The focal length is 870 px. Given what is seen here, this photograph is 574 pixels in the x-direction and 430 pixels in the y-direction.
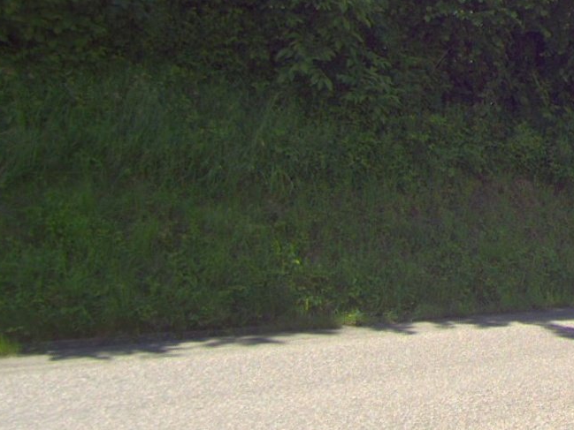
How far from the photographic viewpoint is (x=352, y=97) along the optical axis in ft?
38.5

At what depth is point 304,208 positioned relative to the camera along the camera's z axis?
10349 millimetres

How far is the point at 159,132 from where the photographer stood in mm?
10221

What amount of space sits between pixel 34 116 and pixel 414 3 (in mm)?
5463

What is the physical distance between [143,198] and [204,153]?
92 cm

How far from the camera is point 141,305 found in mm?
8816

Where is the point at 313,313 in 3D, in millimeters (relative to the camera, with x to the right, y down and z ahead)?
(281, 921, 8797)

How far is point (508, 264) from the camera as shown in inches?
421

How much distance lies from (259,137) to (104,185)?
1755 mm

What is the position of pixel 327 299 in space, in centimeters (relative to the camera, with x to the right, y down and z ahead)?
(45, 86, 943)

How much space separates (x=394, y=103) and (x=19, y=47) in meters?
4.70

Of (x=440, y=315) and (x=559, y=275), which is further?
(x=559, y=275)

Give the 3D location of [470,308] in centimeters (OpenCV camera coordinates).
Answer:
(196, 99, 926)

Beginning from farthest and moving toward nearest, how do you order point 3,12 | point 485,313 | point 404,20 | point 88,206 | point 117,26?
point 404,20
point 117,26
point 3,12
point 88,206
point 485,313

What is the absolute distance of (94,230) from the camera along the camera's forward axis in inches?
370

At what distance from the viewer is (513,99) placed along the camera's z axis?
45.2 feet

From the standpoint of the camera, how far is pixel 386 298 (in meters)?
9.62

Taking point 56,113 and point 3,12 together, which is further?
point 3,12

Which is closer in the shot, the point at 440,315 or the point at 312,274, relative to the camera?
the point at 440,315

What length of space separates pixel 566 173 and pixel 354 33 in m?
3.92

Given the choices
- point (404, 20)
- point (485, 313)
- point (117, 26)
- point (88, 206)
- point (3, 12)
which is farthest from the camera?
point (404, 20)

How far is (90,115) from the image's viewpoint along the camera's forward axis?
10594 millimetres

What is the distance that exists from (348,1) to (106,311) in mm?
4721
